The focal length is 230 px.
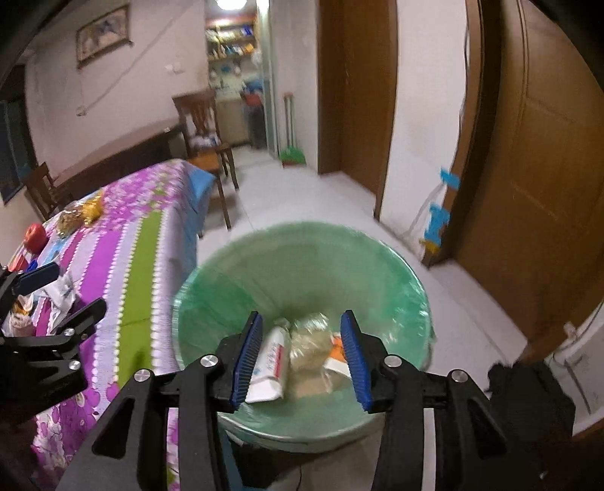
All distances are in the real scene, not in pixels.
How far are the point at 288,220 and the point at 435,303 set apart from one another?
109.5 centimetres

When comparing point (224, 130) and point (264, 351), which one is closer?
point (264, 351)

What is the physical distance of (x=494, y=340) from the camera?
0.84 m

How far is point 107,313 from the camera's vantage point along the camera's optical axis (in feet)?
0.56

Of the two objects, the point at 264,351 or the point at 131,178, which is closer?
the point at 264,351

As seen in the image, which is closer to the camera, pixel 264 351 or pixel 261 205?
pixel 264 351

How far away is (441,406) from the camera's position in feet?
0.19

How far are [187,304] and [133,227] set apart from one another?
0.636 ft

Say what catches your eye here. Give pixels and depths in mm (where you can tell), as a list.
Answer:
- clear crumpled wrapper (313, 340)
- white tube (271, 359): 274 mm
- green bag (302, 264): 323 mm

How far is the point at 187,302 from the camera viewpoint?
0.675ft

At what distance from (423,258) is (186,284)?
133.4cm

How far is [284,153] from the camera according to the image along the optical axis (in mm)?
2419

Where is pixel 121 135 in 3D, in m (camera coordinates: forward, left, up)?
(1.509, 1.775, 1.199)

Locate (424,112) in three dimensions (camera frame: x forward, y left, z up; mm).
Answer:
(887, -616, 732)

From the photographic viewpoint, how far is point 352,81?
1490 mm

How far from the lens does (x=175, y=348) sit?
0.16m

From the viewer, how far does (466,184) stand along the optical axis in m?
0.90

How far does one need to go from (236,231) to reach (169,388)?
5.131 ft
